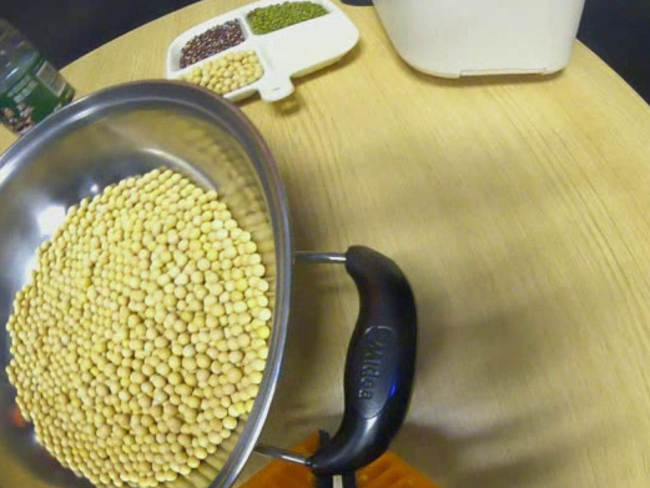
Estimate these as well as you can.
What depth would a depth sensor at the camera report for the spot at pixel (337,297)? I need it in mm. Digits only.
183

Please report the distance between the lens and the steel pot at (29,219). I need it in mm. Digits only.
232

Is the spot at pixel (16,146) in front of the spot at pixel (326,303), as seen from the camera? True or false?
False

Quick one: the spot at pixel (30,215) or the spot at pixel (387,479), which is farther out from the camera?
spot at pixel (30,215)

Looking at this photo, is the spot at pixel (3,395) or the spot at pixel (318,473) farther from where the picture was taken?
spot at pixel (3,395)

